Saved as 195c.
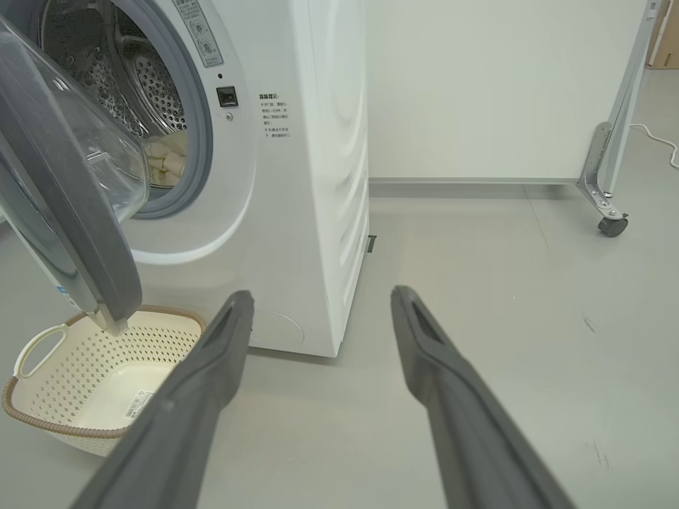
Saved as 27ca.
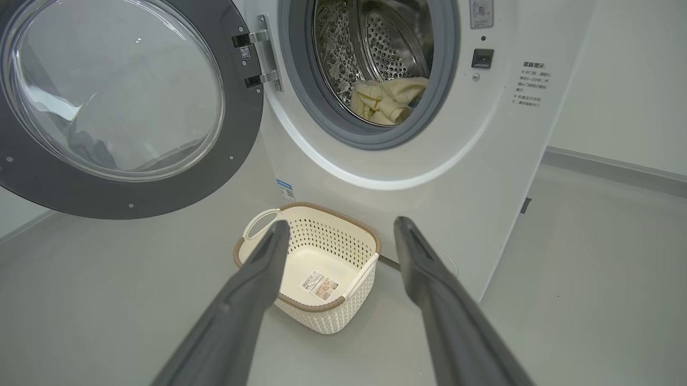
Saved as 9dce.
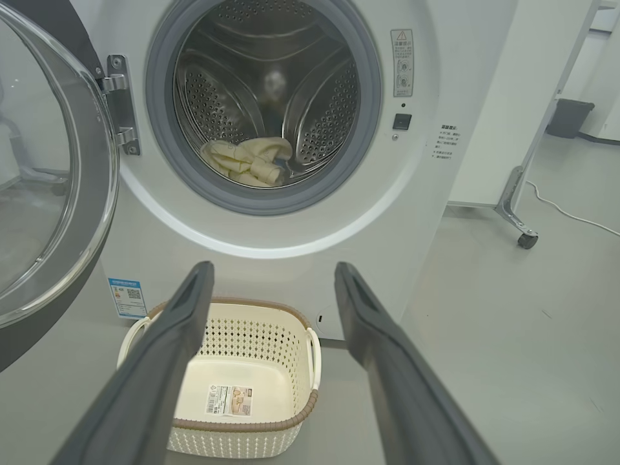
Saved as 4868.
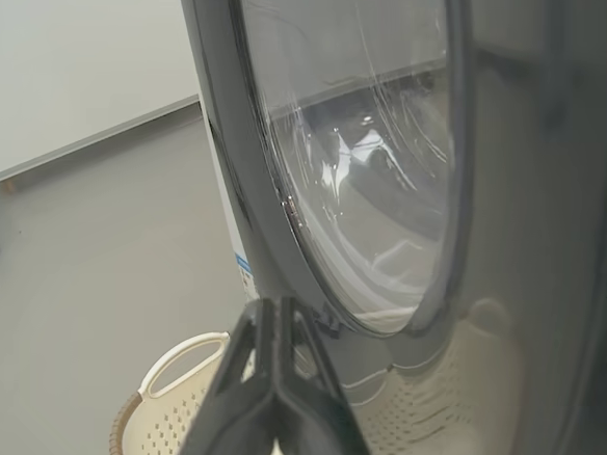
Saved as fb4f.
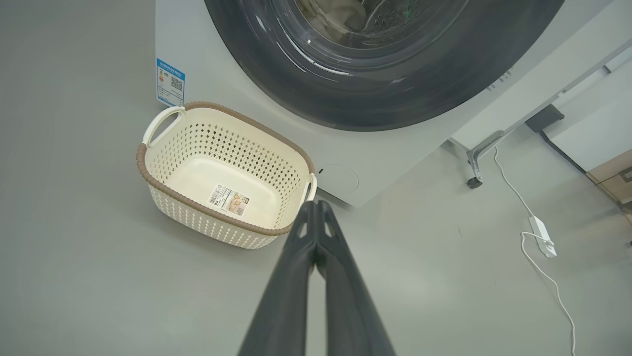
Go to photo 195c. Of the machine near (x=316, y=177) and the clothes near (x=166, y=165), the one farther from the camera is the clothes.
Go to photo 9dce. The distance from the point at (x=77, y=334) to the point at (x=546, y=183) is 2.193 meters.
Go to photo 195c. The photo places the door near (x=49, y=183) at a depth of 0.210 meters.
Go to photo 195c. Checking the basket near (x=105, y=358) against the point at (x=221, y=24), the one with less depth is the point at (x=221, y=24).
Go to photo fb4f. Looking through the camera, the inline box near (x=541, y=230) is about 1.251 meters away.
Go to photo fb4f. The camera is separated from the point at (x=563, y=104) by 2.586 meters.
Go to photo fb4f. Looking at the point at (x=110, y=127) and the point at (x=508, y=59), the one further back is the point at (x=110, y=127).
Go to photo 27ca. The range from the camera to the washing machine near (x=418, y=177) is 0.469 meters.
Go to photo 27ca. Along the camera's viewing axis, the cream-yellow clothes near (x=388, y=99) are 0.583 meters out.
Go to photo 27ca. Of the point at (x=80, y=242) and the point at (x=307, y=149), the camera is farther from the point at (x=80, y=242).
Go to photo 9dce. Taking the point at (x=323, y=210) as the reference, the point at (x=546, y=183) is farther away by 1.283 meters.
